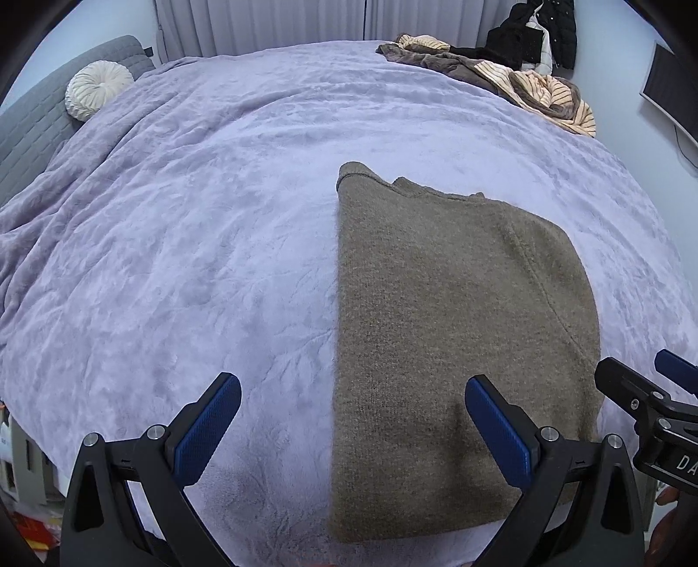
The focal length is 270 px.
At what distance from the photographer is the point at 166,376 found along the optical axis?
176 mm

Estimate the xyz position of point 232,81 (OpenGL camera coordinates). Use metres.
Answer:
(-0.384, 0.699, -0.597)

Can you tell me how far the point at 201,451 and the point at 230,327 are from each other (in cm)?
14.3

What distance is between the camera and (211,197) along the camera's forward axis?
11.45 inches

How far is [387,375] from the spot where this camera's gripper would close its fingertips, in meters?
0.022

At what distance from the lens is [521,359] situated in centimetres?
14.7

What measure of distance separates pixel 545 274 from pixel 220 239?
31.0 cm

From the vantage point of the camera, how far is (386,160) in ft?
1.066

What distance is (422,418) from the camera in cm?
12.9

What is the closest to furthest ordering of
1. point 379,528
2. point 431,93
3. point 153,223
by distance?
1. point 379,528
2. point 153,223
3. point 431,93

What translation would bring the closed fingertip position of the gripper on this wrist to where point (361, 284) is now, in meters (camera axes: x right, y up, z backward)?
(0.006, 0.043, -0.034)

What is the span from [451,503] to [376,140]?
1.393 feet

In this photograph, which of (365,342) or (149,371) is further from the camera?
(149,371)

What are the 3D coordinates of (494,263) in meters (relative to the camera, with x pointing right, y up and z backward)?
(0.111, 0.027, -0.187)

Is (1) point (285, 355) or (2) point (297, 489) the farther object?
(1) point (285, 355)

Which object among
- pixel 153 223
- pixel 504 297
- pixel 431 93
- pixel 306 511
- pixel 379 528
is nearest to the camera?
pixel 379 528

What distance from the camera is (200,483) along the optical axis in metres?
0.135

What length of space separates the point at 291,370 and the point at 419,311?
9.7 centimetres

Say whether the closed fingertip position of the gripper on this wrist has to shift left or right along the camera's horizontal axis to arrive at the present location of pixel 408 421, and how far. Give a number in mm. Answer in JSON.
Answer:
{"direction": "right", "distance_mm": 30}

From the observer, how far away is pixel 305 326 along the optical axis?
201mm

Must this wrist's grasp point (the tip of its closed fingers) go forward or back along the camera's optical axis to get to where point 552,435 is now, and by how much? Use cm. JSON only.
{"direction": "back", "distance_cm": 7.2}

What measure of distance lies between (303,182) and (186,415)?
292 mm

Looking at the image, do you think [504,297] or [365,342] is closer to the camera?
[365,342]

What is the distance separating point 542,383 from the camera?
0.138 m

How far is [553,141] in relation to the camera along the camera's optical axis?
1.245 feet

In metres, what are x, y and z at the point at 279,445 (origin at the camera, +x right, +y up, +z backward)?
(-0.047, -0.097, -0.155)

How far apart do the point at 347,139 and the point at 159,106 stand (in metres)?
0.745
